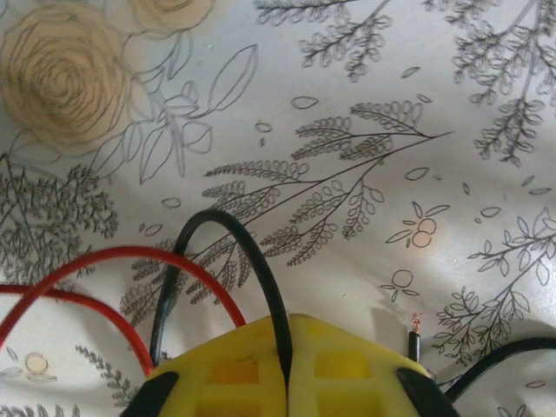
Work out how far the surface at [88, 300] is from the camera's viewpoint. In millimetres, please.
It's about 105 mm away.
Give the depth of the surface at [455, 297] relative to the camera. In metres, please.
I'd estimate 0.099 m.
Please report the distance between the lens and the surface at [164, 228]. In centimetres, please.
The surface at [164, 228] sits about 10.1 cm away.
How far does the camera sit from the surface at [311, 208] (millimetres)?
Roughly 97 mm.
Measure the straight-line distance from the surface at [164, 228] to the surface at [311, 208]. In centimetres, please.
Straight line: 4.4 cm.
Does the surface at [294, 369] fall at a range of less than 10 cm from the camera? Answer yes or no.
yes
